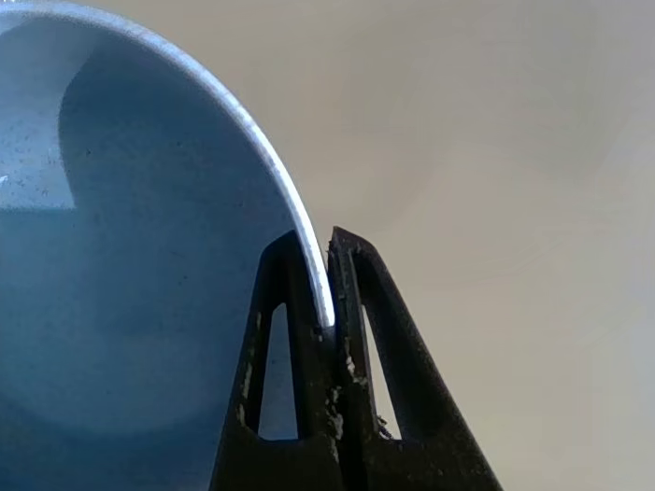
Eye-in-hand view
The point at 20,319 has a depth from the camera of 16.5 centimetres.
The estimated depth of the point at 53,303 from the camera is 16.7 centimetres.
The z-distance from the camera to the point at 106,451 is 16.7 centimetres.
Taking depth into account, the point at 53,303 and the point at 106,451 are 4.5 centimetres apart.
Taking depth into account, the point at 5,355 and the point at 97,434 are 3.5 centimetres apart.
The point at 5,355 sits 16.5 centimetres from the camera.
